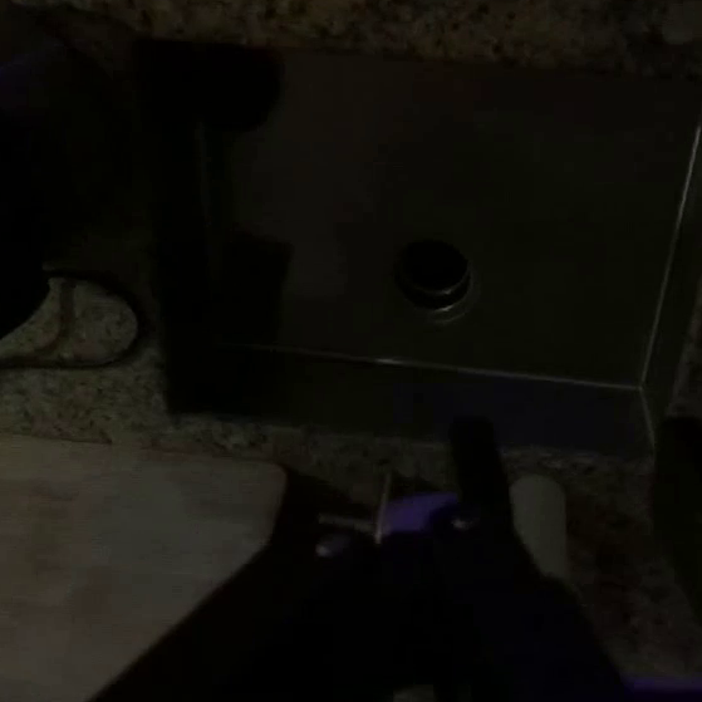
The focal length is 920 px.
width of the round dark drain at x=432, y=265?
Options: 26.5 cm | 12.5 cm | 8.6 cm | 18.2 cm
8.6 cm
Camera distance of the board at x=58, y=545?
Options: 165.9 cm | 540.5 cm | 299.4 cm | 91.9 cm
91.9 cm
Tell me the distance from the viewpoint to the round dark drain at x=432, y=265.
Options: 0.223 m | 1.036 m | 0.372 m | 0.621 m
1.036 m
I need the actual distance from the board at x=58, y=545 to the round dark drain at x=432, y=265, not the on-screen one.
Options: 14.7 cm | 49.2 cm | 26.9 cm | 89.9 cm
49.2 cm
